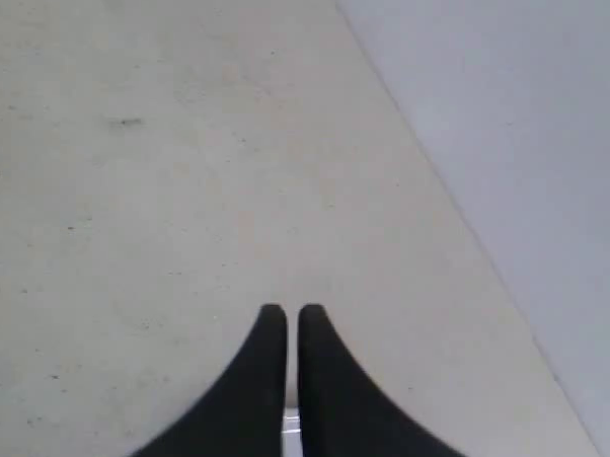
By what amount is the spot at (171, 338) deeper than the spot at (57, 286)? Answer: ~4.8 cm
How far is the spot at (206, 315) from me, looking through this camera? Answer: ~34.0 cm
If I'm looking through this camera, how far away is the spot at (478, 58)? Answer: ~44.2 cm
